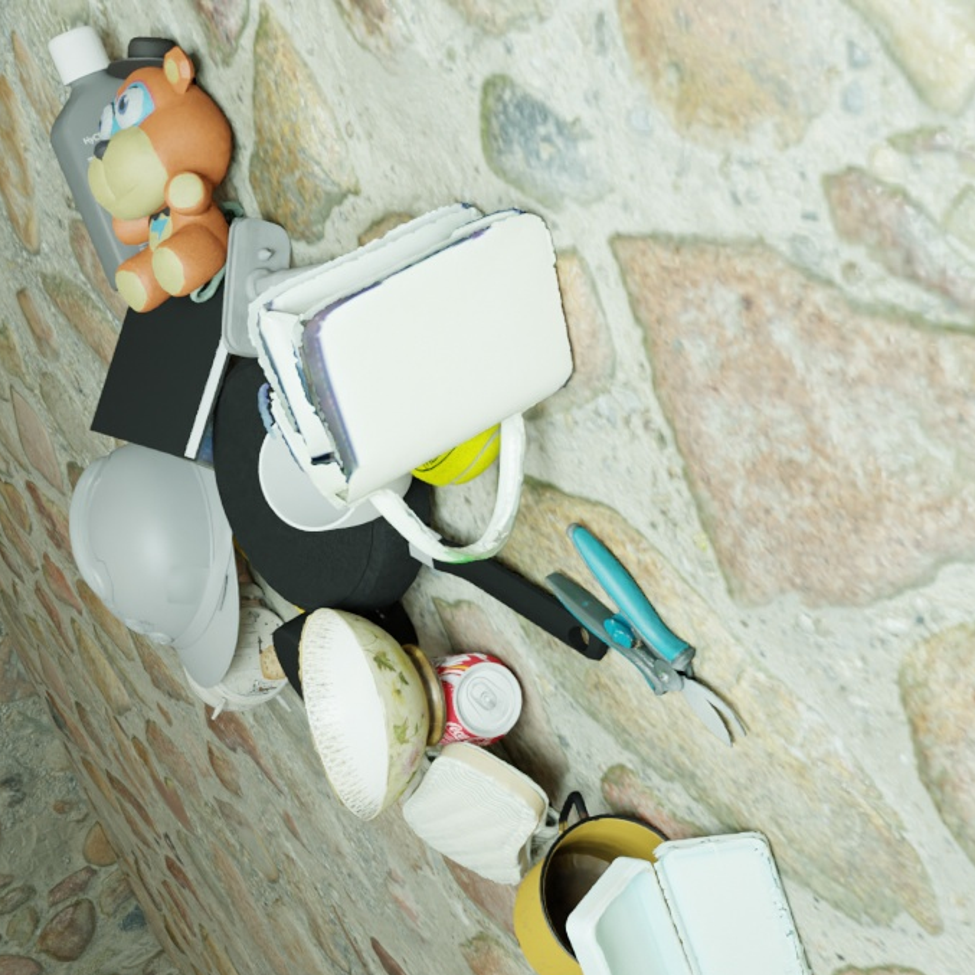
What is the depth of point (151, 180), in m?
0.827
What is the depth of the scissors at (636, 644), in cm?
73.8
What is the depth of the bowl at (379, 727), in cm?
89.0
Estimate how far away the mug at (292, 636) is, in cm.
102.2
